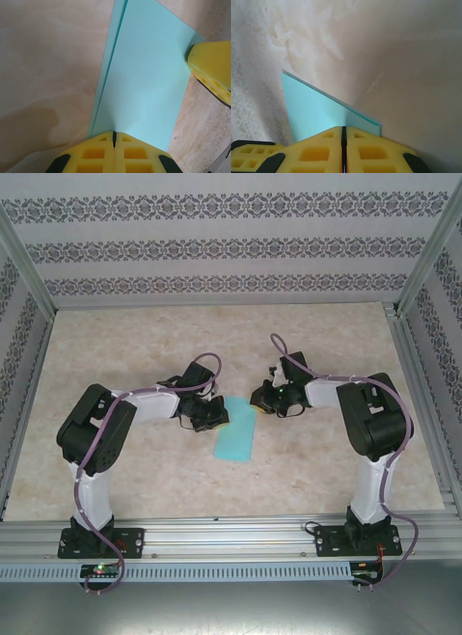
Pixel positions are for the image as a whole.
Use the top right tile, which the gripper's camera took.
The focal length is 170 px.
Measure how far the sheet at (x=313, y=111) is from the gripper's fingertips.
0.033 m
